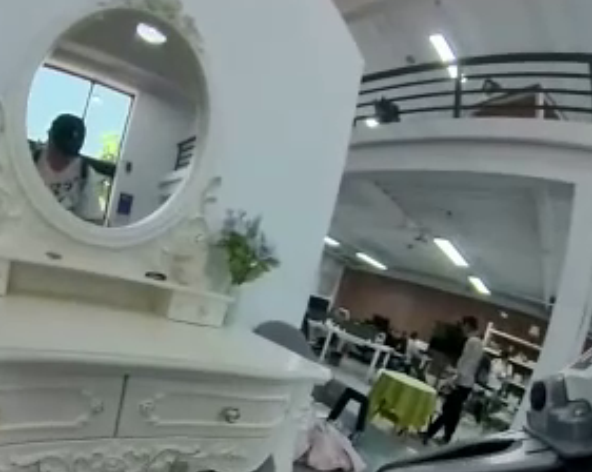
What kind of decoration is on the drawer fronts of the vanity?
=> carved scrollwork
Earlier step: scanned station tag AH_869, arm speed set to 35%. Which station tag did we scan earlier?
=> The station tag scanned earlier was AH_869.
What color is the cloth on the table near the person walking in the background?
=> The cloth is yellow-green.
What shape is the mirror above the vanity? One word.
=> Oval
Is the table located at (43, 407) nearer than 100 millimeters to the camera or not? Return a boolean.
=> False
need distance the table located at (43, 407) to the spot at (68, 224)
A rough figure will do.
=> About 481 millimeters
